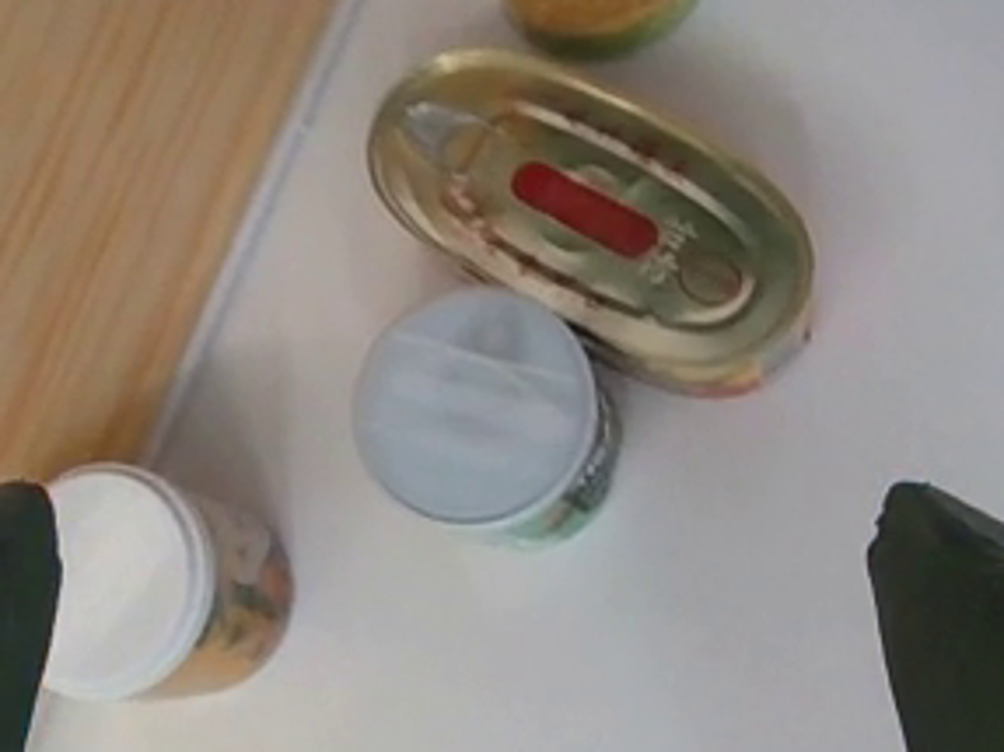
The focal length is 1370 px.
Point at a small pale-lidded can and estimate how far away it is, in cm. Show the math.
Location: (481, 407)
Edge pixels: (446, 527), (535, 306)
Size in pixels = sqrt((535 - 446)^2 + (527 - 306)^2) = 238 px
Physical size: about 6.5 cm
Depth = focal length * physical size / size in pixels = 1370 * 6.5 / 238 = 37.4 cm
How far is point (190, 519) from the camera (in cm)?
38.7
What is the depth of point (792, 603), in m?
0.407
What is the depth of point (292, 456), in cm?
45.8
